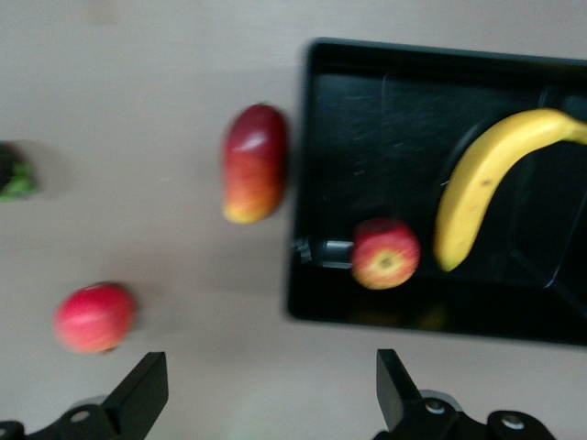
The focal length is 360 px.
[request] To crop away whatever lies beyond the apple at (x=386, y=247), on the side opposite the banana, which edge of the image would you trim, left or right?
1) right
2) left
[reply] 2
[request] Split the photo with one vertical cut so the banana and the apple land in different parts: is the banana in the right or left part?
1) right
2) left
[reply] 1
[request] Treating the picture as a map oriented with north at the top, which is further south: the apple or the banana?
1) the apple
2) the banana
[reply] 1
